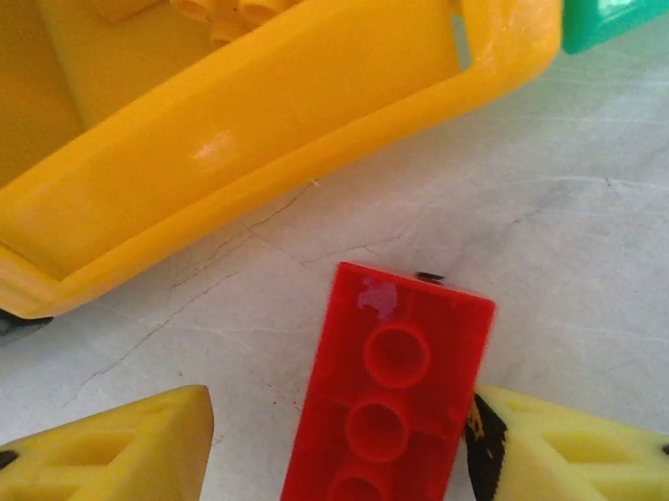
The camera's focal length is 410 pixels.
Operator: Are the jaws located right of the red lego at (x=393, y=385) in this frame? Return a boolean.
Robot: False
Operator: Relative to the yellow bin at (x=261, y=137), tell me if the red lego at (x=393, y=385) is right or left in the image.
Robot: right
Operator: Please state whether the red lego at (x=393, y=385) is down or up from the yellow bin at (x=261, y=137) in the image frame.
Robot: down
